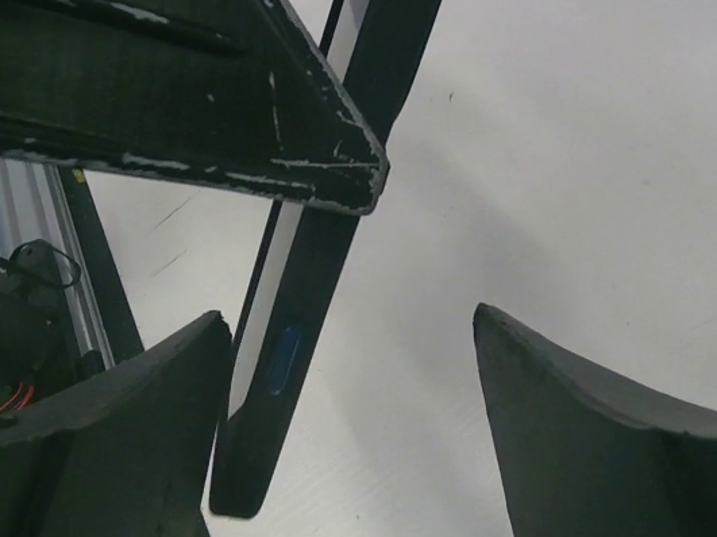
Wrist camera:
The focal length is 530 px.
Input: Give the depth of the point at column 111, row 513 relative to the camera.
Options: 79 mm | 126 mm
Output: 79 mm
Input: Give the depth of the point at column 173, row 530 relative to the camera.
Options: 229 mm | 104 mm
Output: 104 mm
Input: Give the depth of the point at column 173, row 493 relative to the camera.
Options: 498 mm | 104 mm | 48 mm | 228 mm
Output: 104 mm
Input: Give the depth of the point at column 504, row 47 relative to the camera.
Options: 857 mm | 550 mm | 353 mm | 226 mm
Output: 353 mm
Input: Give the depth of the point at column 575, row 463 relative to the camera.
Options: 37 mm | 83 mm | 125 mm | 56 mm
Output: 83 mm
